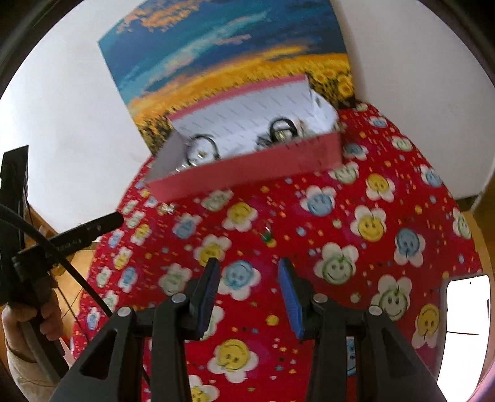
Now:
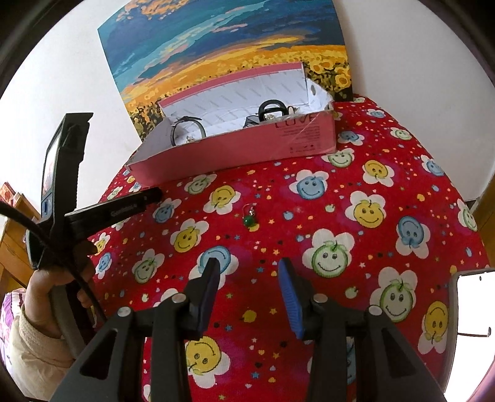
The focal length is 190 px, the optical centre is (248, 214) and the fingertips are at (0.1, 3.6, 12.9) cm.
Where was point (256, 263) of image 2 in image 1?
[275, 275]
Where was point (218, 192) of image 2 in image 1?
[235, 209]
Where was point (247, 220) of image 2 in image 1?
[265, 237]
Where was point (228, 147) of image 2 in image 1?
[242, 167]
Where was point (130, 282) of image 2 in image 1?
[158, 295]
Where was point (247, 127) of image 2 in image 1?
[260, 149]
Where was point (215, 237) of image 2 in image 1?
[237, 253]
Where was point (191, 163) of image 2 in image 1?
[207, 181]
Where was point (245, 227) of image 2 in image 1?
[263, 242]
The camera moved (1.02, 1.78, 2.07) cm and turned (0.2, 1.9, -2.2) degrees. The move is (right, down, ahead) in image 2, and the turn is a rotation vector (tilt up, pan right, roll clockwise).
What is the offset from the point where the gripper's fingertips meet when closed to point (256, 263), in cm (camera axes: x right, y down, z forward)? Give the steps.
In image 1: (275, 275)
Lens distortion: too large to triangulate
Depth ≈ 13.6 cm
Right of the camera = (x - centre x) * depth / focal length = (256 - 248) * 13.6 / 190 = 0.6 cm
Down from the camera = (y - centre y) * depth / focal length = (263 - 214) * 13.6 / 190 = 3.5 cm
From the fingertips = (right, down, depth) - fingertips = (0.6, 3.5, 13.6) - (0.1, 3.6, 12.9) = (0.5, -0.1, 0.7) cm
Is that point where the fingertips would close? maybe
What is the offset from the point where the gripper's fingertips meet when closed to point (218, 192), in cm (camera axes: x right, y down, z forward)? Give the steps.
In image 1: (235, 209)
Lens distortion: small
Without the rotation = (235, 209) rotated by (-0.2, -1.9, 2.2) degrees = (229, 209)
Shift in y = 209 - 192 = 17 px
Pixels from centre = 209 - 214 = -5 px
Depth = (focal length * move down - pixels from centre * move ahead) / shift = (190 * 1.78 - (-5) * 2.07) / 17 = (338.2 - (-10.35)) / 17 = 348.55 / 17 = 20.5 cm
Right of the camera = (x - centre x) * depth / focal length = (218 - 248) * 20.5 / 190 = -3.2 cm
Down from the camera = (y - centre y) * depth / focal length = (192 - 214) * 20.5 / 190 = -2.4 cm
From the fingertips = (right, down, depth) - fingertips = (-3.2, -2.4, 20.5) - (0.1, 3.6, 12.9) = (-3.3, -6.0, 7.6) cm
Is that point where the fingertips would close? no
